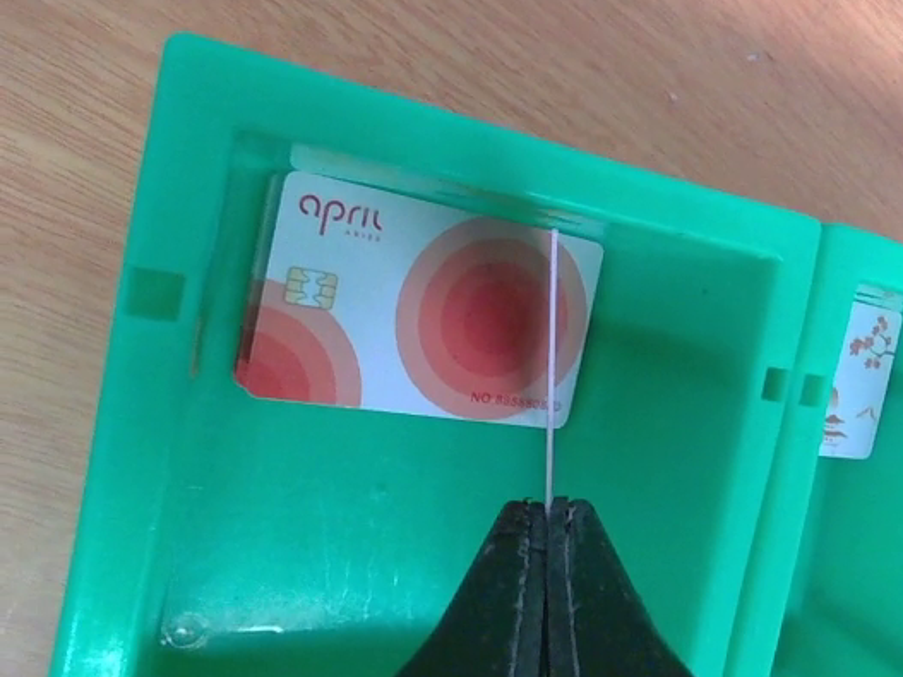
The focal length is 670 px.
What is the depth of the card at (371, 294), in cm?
16.9
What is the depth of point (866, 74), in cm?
24.1
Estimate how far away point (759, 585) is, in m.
0.14
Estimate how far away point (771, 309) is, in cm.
13.4
